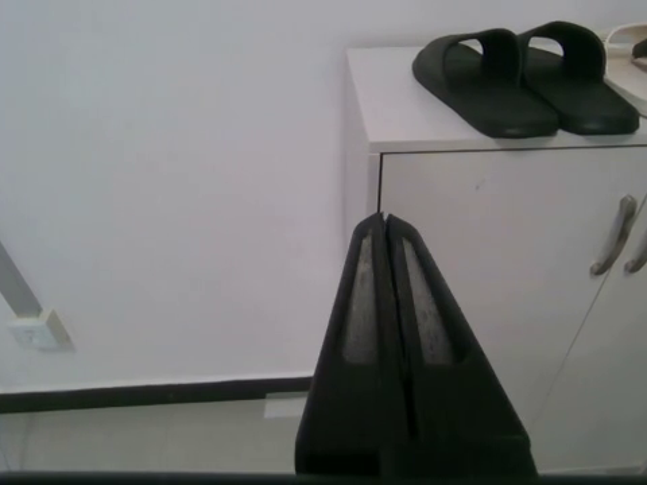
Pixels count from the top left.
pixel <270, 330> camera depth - 83.3 cm.
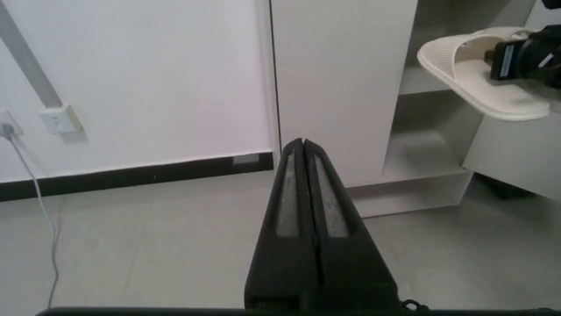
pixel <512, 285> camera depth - 63.3 cm.
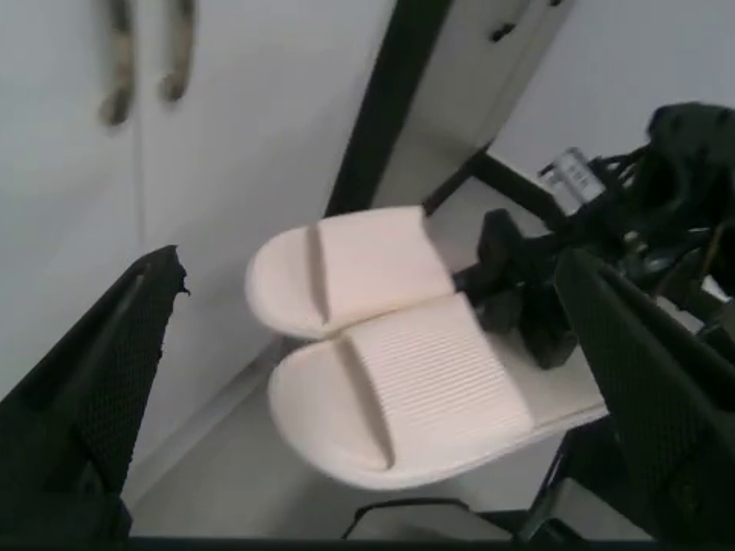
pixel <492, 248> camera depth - 34.4 cm.
